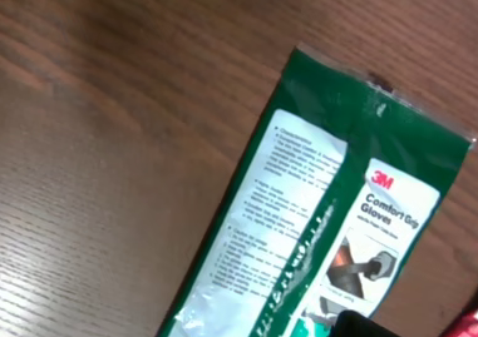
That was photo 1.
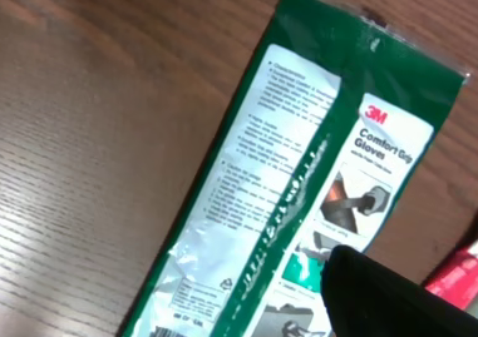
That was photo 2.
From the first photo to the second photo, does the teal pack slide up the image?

Yes

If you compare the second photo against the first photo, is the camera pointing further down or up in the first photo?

Up

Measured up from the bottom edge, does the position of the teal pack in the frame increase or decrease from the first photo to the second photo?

Increase

